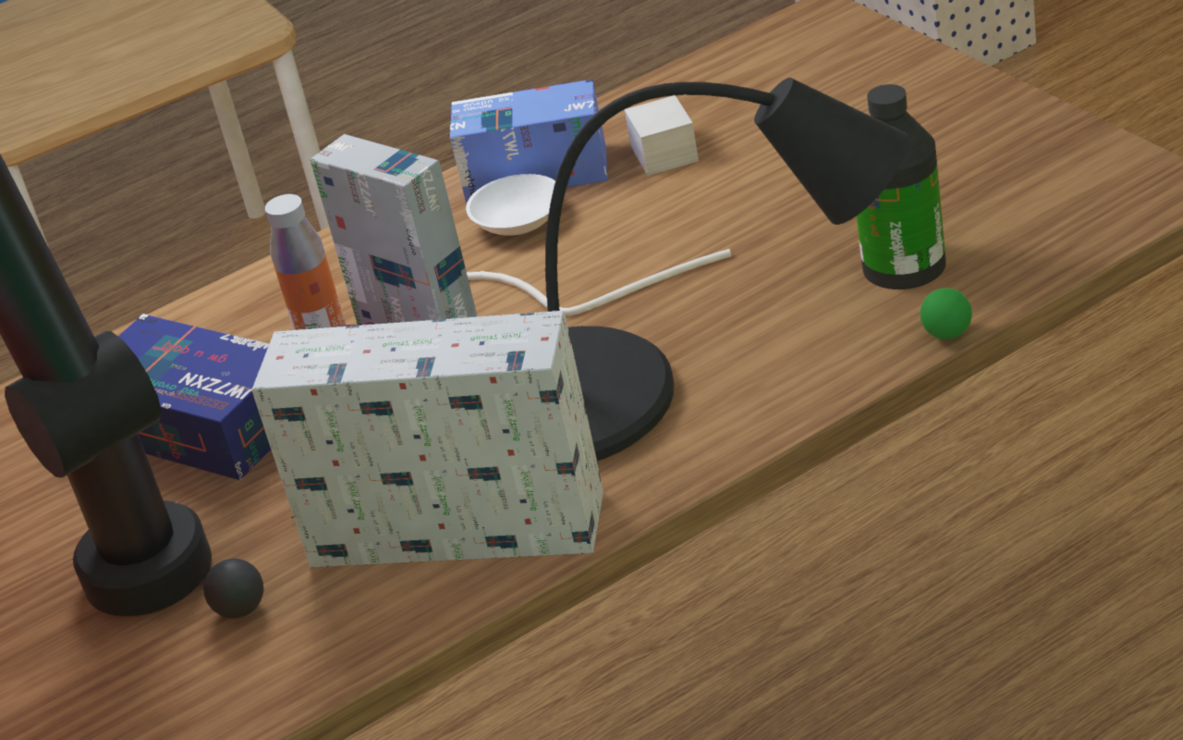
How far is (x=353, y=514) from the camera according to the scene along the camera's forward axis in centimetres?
157.4

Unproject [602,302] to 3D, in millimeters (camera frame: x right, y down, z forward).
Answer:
(9, -55, 1815)

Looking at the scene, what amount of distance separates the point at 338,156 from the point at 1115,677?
1080 millimetres

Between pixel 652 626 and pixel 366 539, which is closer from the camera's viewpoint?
pixel 366 539

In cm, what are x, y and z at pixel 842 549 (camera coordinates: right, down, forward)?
(29.0, 20.8, 253.6)

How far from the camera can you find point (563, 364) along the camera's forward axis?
1512 millimetres

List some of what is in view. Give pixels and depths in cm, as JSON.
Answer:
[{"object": "box", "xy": [526, 135], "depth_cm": 194.5}]

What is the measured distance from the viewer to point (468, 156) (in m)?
1.96

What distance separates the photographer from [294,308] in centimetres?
181.3

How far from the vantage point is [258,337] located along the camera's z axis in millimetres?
1869

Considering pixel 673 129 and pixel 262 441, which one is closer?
pixel 262 441

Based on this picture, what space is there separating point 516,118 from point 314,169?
29.6 centimetres

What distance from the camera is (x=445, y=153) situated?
3.42 m

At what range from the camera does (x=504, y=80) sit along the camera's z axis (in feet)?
11.75

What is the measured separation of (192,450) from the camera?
1.72 m

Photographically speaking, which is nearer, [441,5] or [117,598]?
[117,598]

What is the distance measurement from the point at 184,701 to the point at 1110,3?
7.743 feet

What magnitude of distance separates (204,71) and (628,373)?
4.094 feet
